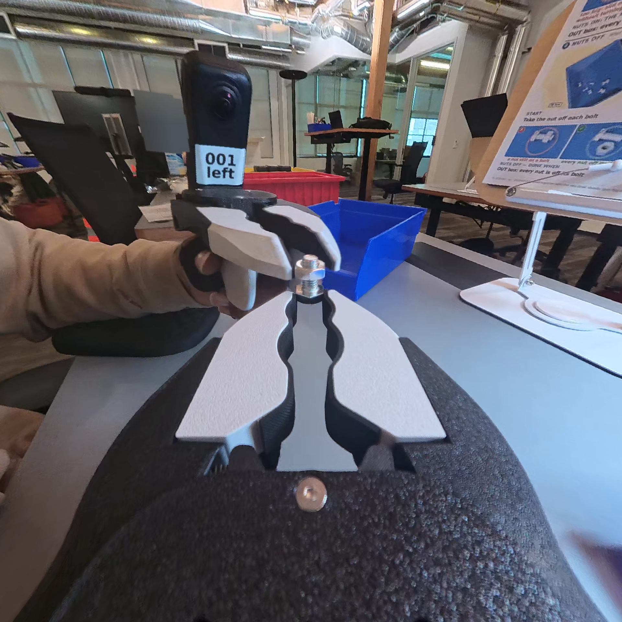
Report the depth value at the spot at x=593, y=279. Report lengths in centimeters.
151 cm
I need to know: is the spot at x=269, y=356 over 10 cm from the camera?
No
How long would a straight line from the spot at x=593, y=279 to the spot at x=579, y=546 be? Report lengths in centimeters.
203 cm
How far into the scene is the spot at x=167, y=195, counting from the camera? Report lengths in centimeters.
118 cm
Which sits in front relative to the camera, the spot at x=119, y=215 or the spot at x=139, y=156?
The spot at x=119, y=215
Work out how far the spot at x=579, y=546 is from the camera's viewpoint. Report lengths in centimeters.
16 cm
